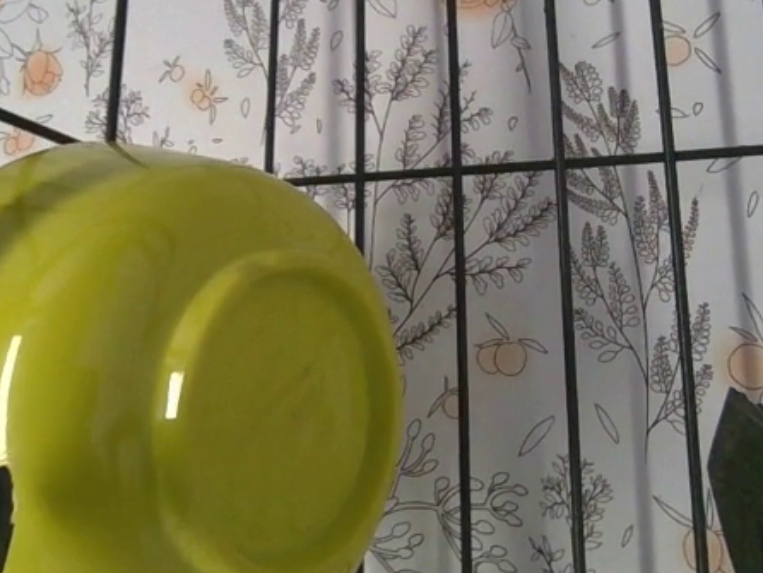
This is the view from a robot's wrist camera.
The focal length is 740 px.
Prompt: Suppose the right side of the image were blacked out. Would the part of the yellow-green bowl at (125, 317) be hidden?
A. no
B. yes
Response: A. no

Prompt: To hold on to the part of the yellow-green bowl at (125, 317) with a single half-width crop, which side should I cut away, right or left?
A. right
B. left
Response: A. right

